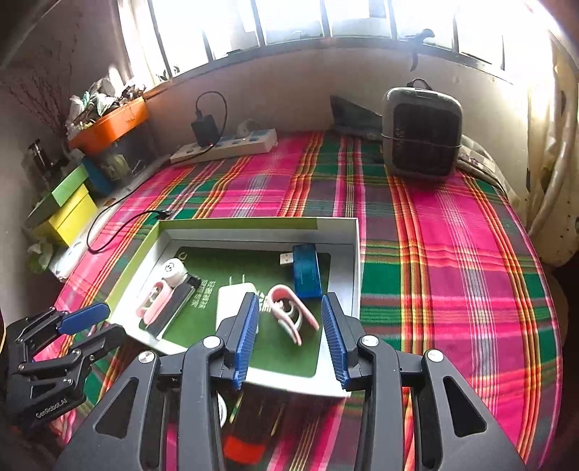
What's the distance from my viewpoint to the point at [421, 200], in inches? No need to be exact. 10 inches.
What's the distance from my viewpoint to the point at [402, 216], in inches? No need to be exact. 9 inches.
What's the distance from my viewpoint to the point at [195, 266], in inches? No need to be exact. 9 inches.
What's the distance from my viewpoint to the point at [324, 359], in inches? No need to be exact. 6 inches.
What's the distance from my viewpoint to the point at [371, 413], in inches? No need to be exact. 2 inches.
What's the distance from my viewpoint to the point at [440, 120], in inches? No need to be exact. 8 inches.
